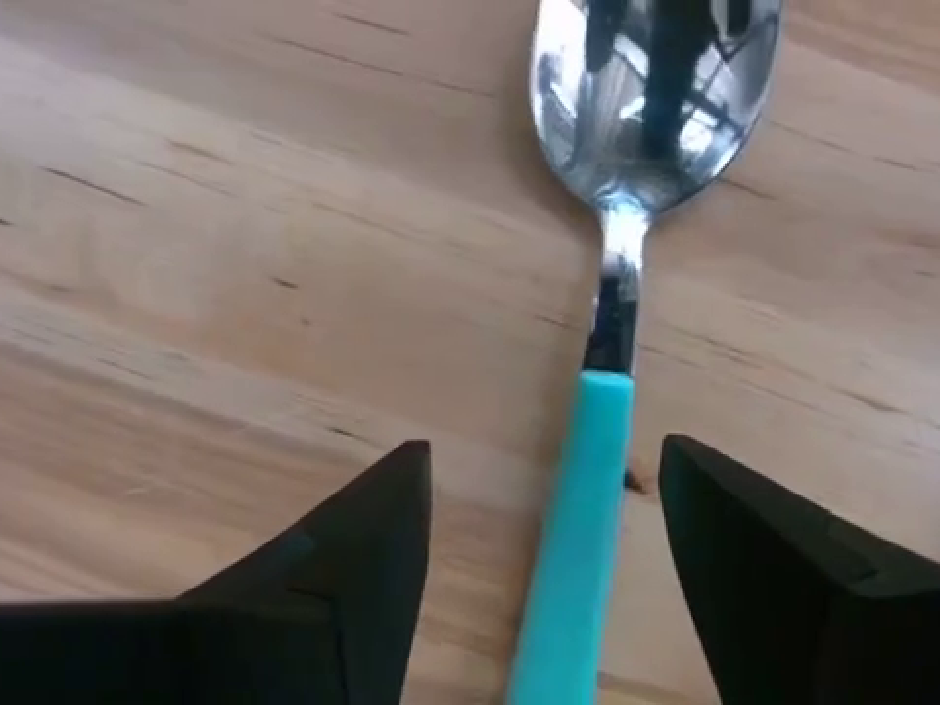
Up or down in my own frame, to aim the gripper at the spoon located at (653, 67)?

Up

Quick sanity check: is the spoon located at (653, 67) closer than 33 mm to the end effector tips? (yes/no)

No

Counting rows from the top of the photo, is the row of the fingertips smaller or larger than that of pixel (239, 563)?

Smaller

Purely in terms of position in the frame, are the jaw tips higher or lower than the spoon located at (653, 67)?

Lower

